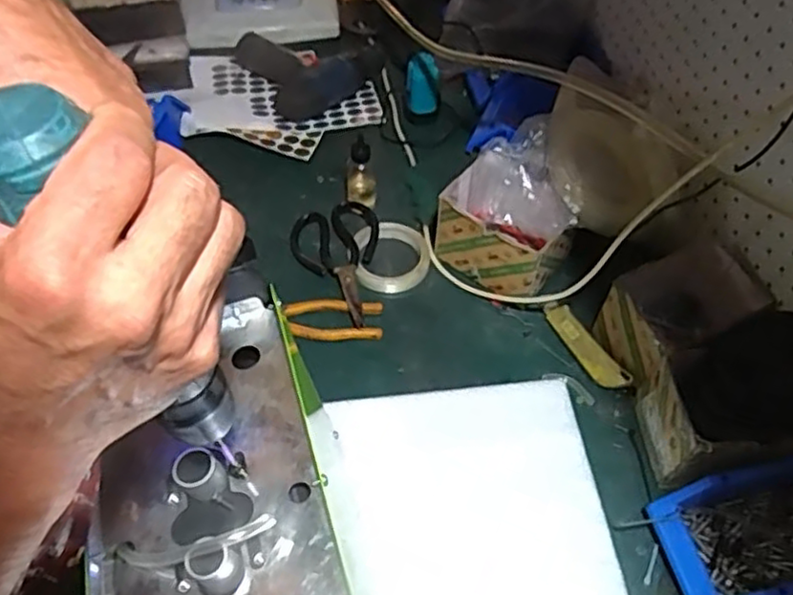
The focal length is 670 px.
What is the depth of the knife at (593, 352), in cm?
75.9
